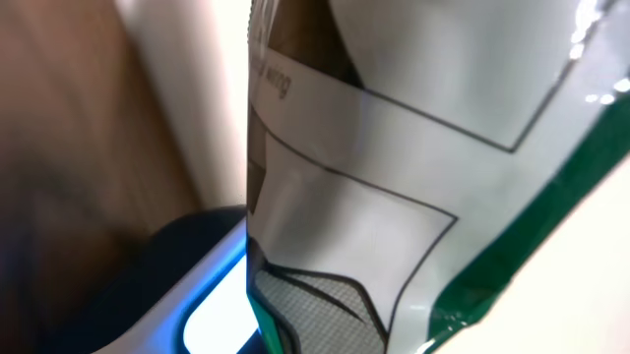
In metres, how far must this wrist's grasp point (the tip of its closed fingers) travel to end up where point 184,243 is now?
0.100

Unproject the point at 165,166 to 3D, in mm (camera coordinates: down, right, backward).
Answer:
(-6, -102, -223)

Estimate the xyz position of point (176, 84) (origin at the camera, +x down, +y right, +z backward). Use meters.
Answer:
(-0.065, -0.096, -0.225)

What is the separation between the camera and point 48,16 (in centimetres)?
15.8

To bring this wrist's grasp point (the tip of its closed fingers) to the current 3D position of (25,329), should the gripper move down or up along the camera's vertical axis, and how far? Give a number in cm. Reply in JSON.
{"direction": "down", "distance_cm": 2.9}

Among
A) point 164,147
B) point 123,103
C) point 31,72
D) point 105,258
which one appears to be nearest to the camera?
point 31,72

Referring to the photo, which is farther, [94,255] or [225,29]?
[225,29]

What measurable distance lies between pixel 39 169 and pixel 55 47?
0.209ft

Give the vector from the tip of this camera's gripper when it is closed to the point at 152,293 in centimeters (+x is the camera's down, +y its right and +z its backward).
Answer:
(1.4, -6.6, -3.7)

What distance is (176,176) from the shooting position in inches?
9.15

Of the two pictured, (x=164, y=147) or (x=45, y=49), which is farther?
(x=164, y=147)

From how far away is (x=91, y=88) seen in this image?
0.575 ft

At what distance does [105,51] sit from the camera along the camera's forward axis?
188 millimetres

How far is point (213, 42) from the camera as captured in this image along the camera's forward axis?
209 millimetres

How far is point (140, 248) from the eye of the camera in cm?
19.1

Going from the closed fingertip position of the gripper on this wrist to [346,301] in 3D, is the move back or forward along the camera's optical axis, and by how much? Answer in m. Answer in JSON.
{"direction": "back", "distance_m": 0.019}

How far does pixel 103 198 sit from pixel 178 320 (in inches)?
3.65

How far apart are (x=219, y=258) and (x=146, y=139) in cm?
11.4

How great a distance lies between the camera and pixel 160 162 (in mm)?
219

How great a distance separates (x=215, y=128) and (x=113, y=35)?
0.082 meters

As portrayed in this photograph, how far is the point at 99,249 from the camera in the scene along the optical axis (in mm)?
167

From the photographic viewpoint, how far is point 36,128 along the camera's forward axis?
0.146 metres

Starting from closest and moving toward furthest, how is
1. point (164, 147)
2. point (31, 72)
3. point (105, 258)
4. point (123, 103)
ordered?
point (31, 72) < point (105, 258) < point (123, 103) < point (164, 147)

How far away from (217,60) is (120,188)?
0.332 feet

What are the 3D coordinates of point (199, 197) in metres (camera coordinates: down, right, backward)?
(0.017, -0.090, -0.254)

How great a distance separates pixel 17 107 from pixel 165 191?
0.095 metres
